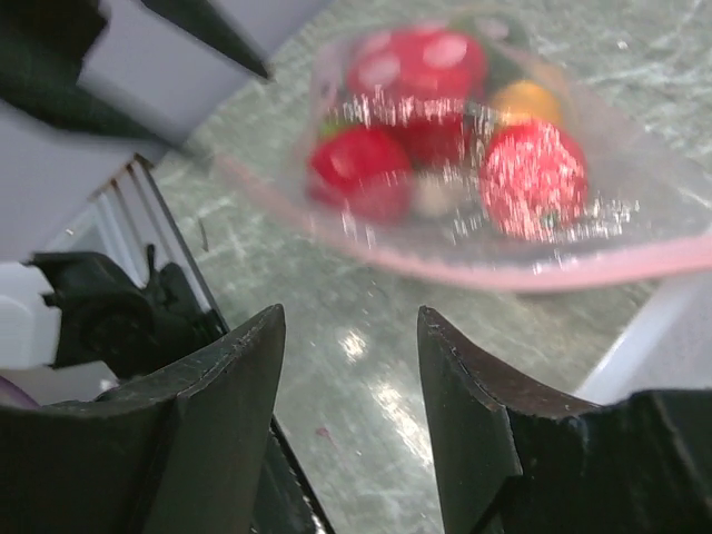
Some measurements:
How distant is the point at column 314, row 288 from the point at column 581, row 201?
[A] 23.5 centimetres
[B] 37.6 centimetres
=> A
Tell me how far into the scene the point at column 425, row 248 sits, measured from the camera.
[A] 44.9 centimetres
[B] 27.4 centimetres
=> B
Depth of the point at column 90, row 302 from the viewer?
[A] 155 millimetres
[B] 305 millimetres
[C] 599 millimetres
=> B
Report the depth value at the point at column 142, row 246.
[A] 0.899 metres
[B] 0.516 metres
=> B
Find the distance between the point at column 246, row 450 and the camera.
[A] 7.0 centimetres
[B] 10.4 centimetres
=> B
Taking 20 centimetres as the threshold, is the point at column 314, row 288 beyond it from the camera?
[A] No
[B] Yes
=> B
